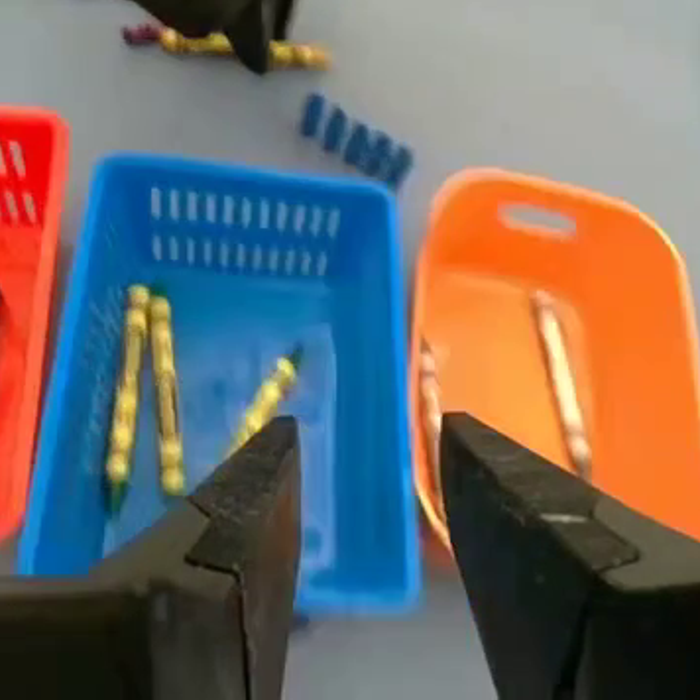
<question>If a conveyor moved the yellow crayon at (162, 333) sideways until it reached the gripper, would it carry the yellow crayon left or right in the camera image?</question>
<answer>Right</answer>
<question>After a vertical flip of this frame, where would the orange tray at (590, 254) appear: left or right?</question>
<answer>Right</answer>
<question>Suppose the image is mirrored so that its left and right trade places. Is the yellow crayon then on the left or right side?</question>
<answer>Right</answer>
